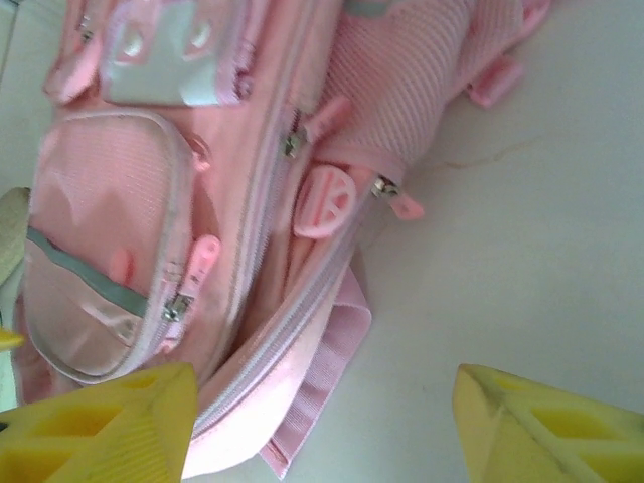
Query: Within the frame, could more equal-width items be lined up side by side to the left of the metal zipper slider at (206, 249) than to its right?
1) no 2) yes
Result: 1)
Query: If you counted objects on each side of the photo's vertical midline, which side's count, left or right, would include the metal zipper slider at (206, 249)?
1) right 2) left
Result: 2)
